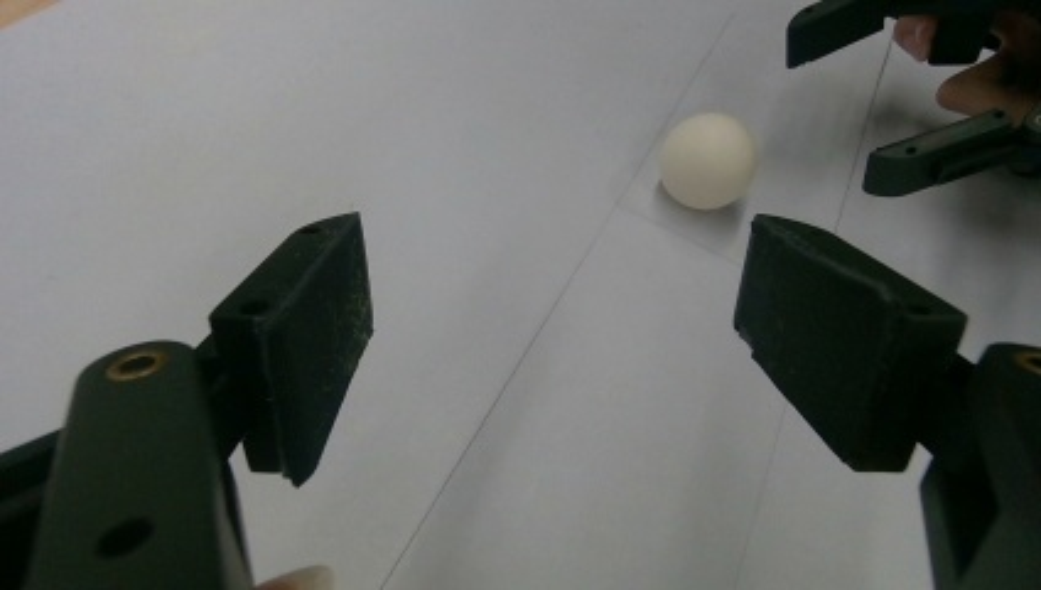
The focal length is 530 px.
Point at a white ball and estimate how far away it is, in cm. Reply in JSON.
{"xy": [705, 163], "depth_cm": 21.3}
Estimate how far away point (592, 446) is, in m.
0.178
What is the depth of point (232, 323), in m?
0.071
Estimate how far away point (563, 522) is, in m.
0.165
